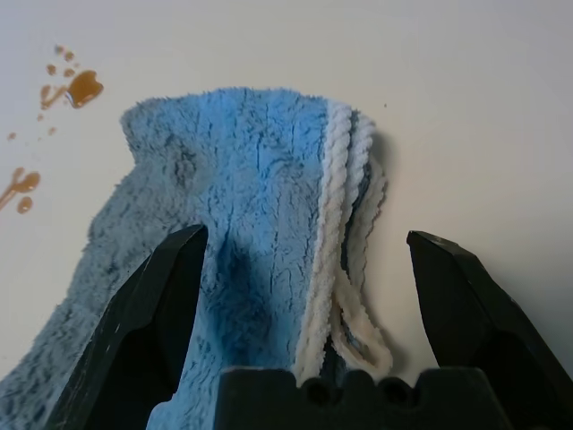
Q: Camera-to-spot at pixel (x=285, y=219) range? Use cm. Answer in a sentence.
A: From where the picture was taken, the spot at pixel (x=285, y=219) is about 12.7 cm away.
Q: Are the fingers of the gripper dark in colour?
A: Yes, the gripper fingers are dark in colour.
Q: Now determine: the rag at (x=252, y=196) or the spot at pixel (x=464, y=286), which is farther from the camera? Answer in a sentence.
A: For the rag at (x=252, y=196) versus the spot at pixel (x=464, y=286), the deeper object is the rag at (x=252, y=196).
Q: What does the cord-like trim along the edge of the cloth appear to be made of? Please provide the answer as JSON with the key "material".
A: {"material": "fabric yarn or thread"}
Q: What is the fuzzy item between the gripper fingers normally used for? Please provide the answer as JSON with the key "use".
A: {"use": "wiping and drying surfaces"}
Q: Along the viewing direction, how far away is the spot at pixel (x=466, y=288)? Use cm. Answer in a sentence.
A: Seen from the camera, the spot at pixel (x=466, y=288) lies at a depth of 8.7 cm.
